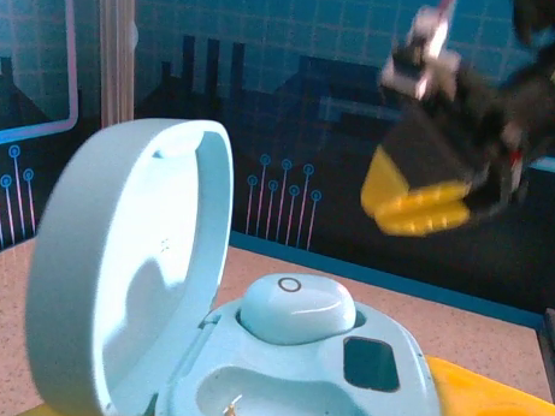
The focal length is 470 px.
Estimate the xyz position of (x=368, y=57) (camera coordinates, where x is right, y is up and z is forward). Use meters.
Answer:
(0.127, 0.209, 0.648)

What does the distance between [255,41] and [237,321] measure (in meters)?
0.663

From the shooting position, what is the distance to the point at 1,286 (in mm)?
570

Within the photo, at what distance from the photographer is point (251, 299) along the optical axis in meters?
0.096

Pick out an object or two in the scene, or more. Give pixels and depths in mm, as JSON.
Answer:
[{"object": "open case", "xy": [295, 408], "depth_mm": 77}]

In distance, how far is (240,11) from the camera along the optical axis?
0.696 meters

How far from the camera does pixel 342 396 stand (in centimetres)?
7.5

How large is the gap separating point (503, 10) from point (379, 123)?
208 mm

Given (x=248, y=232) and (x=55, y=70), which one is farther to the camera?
(x=248, y=232)

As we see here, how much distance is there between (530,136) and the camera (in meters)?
0.270

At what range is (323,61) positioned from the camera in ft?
2.207

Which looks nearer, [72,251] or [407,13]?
[72,251]

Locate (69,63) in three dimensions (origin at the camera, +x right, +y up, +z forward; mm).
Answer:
(-313, 218, 715)

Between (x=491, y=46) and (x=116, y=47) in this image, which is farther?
(x=116, y=47)

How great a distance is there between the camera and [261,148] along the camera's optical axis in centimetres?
74.8

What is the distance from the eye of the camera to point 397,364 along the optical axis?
8.3 centimetres

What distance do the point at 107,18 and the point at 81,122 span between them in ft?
0.550

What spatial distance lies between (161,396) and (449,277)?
0.680 meters
